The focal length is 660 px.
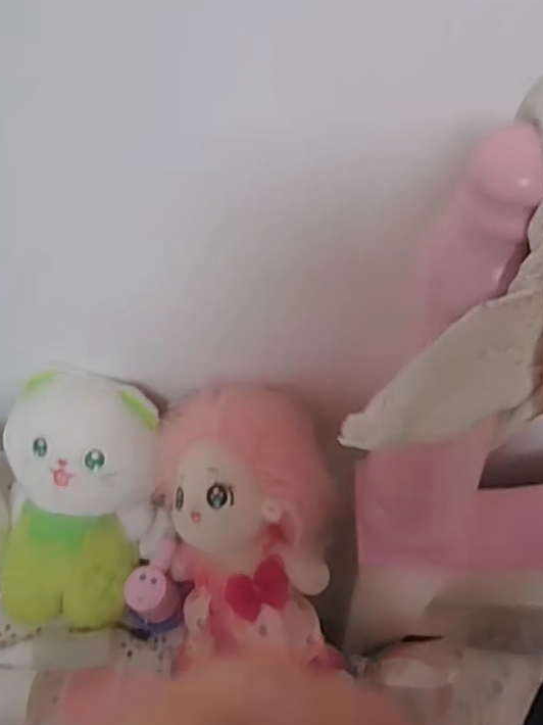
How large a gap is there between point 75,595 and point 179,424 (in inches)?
6.87

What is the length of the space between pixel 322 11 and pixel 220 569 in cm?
68.9

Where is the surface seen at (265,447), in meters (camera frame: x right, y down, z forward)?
(-0.003, 0.065, 0.507)

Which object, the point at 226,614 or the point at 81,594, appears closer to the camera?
the point at 226,614

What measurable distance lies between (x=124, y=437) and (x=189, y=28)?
0.569 metres

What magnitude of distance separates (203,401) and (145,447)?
0.062m

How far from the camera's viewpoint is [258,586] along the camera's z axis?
0.508m

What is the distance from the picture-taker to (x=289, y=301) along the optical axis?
39.48 inches

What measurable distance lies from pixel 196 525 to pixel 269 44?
64.6 cm

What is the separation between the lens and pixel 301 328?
100.8cm

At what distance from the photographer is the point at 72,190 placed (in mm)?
1295

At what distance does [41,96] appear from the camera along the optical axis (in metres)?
1.128

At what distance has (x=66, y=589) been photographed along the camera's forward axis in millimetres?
575

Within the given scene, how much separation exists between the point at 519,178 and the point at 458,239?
3.3cm

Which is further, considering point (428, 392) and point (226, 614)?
point (226, 614)

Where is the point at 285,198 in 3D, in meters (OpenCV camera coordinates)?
(0.021, -0.235, 0.934)

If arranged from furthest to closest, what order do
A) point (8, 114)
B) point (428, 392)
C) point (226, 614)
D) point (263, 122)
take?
1. point (8, 114)
2. point (263, 122)
3. point (226, 614)
4. point (428, 392)

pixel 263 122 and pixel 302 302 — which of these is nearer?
pixel 263 122

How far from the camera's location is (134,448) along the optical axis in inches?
21.43

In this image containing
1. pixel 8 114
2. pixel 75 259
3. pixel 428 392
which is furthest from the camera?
pixel 75 259

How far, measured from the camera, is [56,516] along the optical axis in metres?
0.556

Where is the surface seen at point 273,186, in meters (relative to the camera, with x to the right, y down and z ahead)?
(0.004, -0.253, 0.934)

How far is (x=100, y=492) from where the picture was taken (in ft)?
1.751
